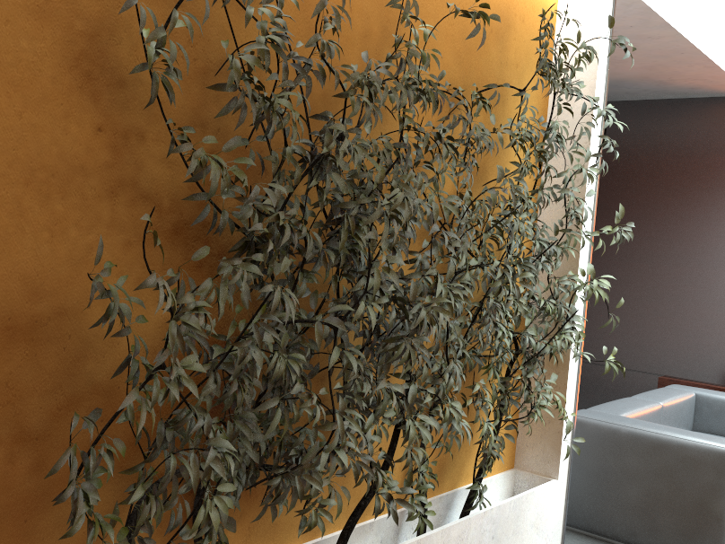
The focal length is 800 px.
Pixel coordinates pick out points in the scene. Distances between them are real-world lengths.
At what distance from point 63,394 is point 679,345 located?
5.90 m

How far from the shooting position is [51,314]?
205 cm

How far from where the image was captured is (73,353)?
211cm

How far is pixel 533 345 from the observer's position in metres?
3.60

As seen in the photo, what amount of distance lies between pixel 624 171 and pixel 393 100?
506cm

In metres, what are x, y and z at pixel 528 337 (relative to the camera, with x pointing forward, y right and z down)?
(3.61, 0.75, 0.29)

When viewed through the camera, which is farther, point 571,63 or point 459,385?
point 571,63

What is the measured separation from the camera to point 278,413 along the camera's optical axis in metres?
2.10

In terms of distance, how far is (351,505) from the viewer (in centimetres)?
316

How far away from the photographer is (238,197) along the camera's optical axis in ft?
6.83

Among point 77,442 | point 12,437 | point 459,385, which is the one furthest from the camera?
point 459,385

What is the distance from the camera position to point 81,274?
6.92 ft

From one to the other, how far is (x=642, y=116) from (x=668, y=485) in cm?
391

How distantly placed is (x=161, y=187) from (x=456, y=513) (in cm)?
228

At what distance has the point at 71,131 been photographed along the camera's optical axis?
2.05 m

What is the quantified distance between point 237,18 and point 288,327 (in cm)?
97

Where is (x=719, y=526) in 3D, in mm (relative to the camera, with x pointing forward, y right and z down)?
(4058, 1793, 1278)

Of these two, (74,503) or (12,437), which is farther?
(12,437)

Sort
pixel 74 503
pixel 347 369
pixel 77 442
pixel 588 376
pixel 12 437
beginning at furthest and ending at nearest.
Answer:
pixel 588 376 > pixel 347 369 > pixel 77 442 > pixel 12 437 > pixel 74 503

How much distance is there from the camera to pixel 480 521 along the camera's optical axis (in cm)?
349

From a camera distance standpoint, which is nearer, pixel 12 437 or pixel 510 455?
pixel 12 437

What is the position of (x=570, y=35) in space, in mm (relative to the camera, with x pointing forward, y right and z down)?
(4123, 1076, -1226)

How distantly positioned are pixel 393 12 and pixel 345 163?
3.11ft
